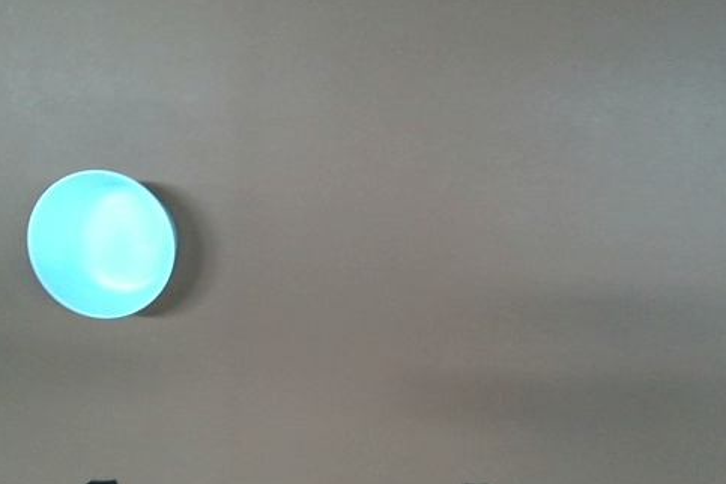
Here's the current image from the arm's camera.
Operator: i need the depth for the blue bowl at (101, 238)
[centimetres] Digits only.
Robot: 50.1
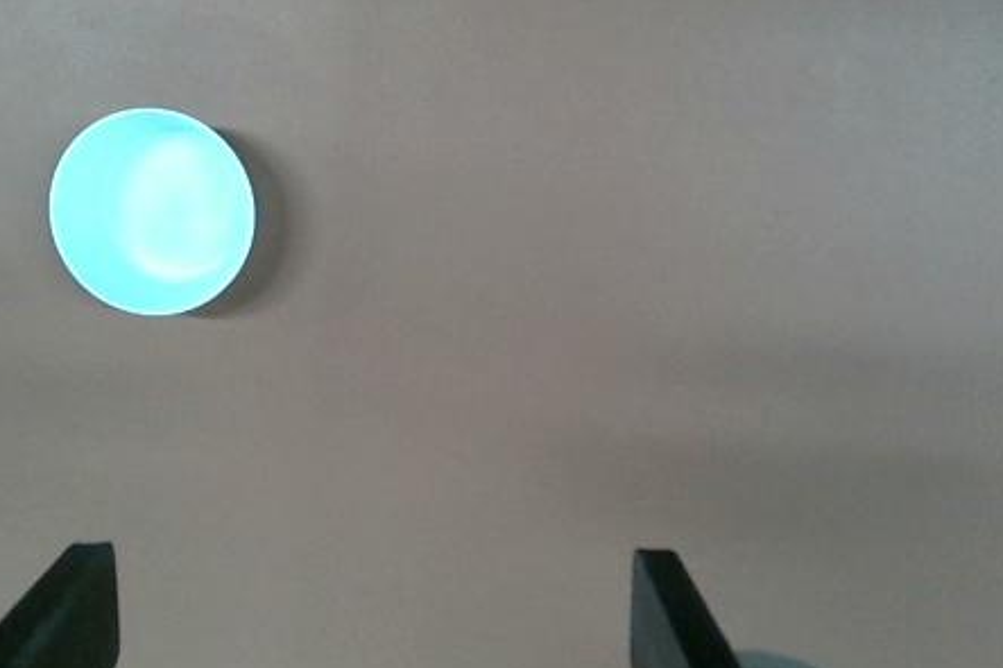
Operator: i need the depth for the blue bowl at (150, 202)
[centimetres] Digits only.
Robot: 53.7
